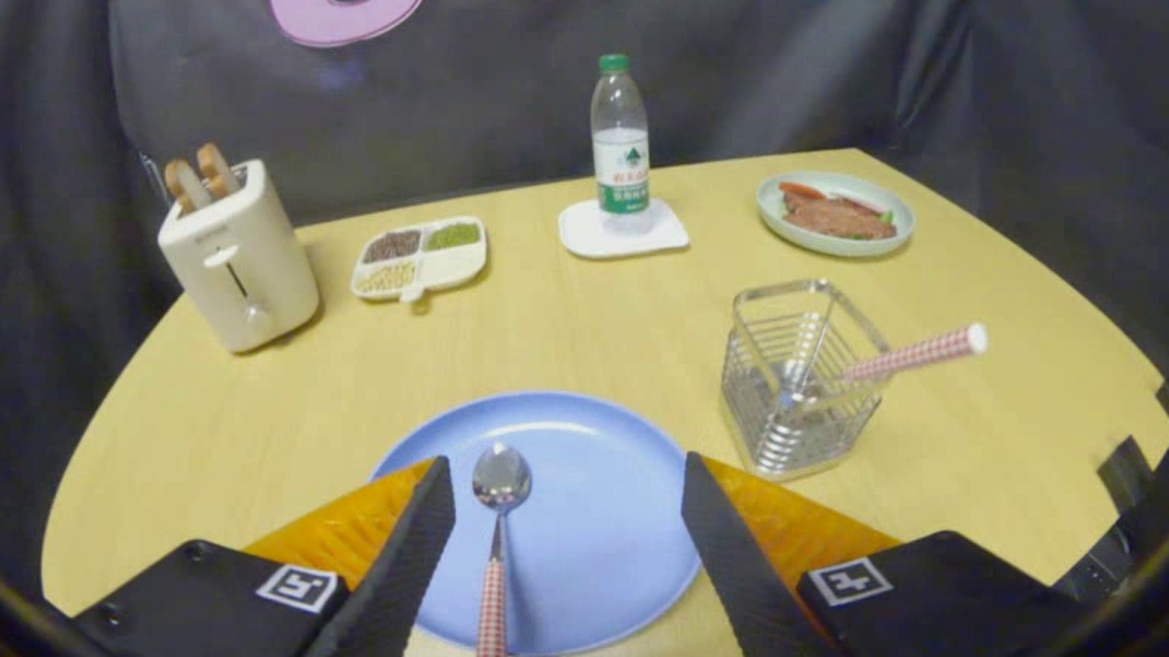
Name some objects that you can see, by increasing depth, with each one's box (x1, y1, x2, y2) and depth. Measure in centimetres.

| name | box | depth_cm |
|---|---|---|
| blue plate | [374, 392, 698, 657] | 24.1 |
| white toaster | [158, 160, 320, 352] | 38.6 |
| plastic bottle | [590, 53, 650, 232] | 48.5 |
| plate of food | [756, 172, 914, 257] | 50.2 |
| white divided dish | [351, 216, 487, 302] | 50.5 |
| white divided dish | [558, 198, 690, 259] | 57.6 |

